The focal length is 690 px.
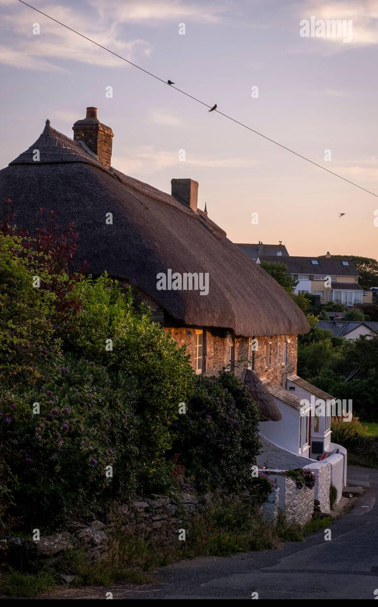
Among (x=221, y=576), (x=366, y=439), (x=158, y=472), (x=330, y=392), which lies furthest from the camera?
(x=330, y=392)

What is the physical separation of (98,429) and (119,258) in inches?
212

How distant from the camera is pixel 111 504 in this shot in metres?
8.95

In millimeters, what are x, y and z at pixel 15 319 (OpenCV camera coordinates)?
(-1926, 181, 7685)

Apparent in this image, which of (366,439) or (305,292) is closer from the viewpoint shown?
(366,439)

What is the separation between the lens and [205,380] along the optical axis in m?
13.1

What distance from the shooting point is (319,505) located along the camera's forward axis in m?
17.5

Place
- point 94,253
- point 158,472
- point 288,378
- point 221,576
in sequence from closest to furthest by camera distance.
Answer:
point 221,576
point 158,472
point 94,253
point 288,378

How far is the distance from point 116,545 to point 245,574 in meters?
1.69

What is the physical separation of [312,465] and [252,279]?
251 inches

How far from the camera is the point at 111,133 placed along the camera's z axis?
62.4ft

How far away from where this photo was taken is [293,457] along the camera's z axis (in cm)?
1747

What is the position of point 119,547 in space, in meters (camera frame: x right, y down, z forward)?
(-0.86, 3.05, 8.63)

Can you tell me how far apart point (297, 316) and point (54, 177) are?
12647mm

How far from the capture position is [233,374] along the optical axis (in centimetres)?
1400

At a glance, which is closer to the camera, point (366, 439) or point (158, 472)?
point (158, 472)

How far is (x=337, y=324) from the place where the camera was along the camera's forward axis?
197 feet

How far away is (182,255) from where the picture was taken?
49.1 ft

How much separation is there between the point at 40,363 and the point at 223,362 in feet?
29.6

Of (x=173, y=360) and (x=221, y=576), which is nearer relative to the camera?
(x=221, y=576)

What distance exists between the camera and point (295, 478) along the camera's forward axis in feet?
47.9

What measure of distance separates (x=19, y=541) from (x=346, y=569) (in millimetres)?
4572

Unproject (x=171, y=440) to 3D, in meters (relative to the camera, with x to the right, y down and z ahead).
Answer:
(-0.27, 2.16, 10.93)
